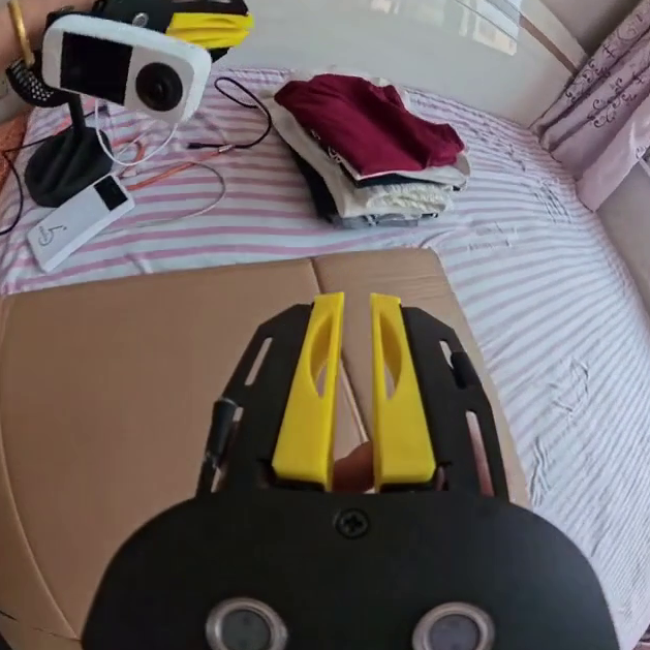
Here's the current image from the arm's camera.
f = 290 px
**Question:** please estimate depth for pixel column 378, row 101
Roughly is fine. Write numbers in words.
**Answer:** Forty-seven centimetres.

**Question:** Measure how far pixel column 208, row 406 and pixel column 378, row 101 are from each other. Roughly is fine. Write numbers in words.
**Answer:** Sixty-one centimetres.

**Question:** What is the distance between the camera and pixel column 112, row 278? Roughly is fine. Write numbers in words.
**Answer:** Thirty-eight centimetres.

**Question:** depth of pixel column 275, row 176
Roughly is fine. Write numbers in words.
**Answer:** Fifty-three centimetres.

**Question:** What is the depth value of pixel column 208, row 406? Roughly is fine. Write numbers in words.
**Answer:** Thirty-six centimetres.

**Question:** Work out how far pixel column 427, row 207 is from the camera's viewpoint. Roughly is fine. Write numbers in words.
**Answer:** Forty-nine centimetres.

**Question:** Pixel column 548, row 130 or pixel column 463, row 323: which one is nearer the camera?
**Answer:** Pixel column 463, row 323.

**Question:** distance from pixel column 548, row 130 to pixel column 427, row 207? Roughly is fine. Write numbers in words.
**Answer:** One hundred forty-one centimetres.

